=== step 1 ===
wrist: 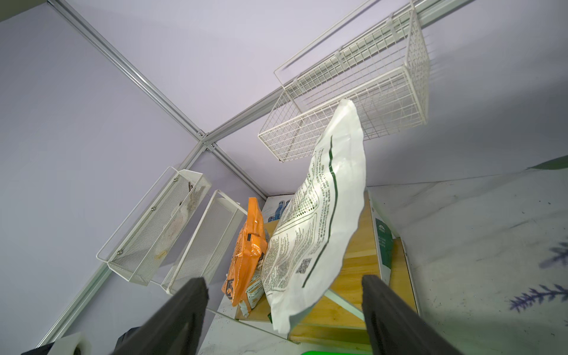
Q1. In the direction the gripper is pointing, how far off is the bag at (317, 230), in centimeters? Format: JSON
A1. {"value_cm": 7.4}

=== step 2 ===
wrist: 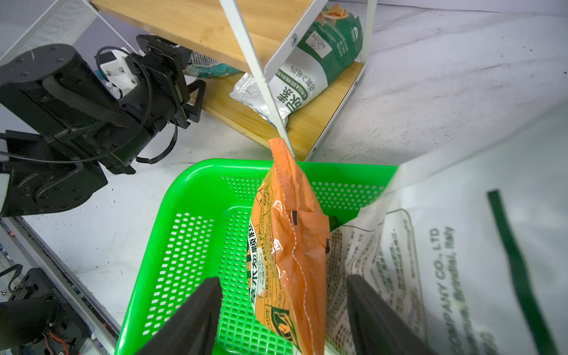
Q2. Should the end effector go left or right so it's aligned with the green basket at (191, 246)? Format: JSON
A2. {"value": "left"}

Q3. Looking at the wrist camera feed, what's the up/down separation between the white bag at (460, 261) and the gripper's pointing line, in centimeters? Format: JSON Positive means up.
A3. {"up_cm": 3.6}

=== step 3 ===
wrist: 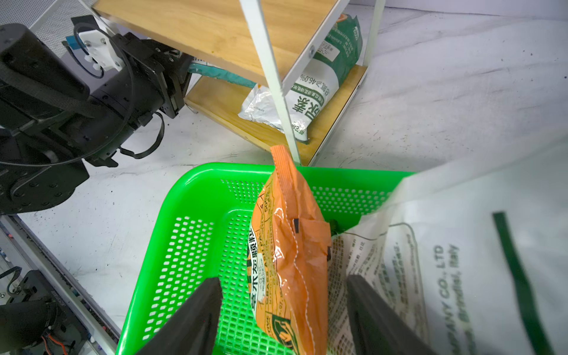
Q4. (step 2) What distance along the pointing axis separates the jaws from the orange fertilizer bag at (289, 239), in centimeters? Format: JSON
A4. {"value_cm": 4.5}

